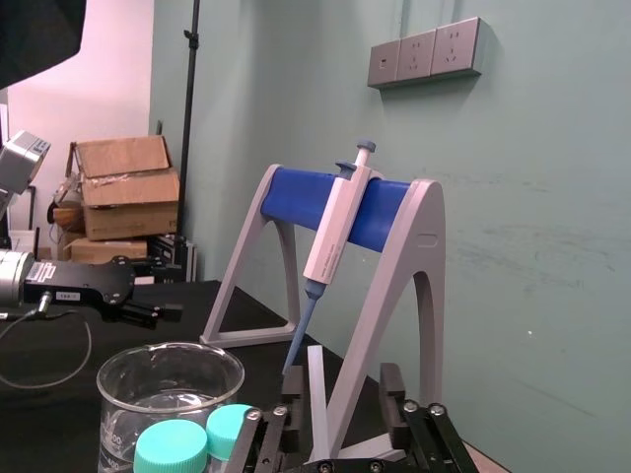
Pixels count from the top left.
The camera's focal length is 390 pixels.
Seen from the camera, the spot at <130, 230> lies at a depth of 182 centimetres.
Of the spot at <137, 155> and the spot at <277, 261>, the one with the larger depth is the spot at <137, 155>.
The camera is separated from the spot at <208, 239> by 172 centimetres.
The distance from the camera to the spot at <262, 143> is 134 centimetres.
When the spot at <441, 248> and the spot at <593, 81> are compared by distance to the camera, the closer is the spot at <441, 248>.
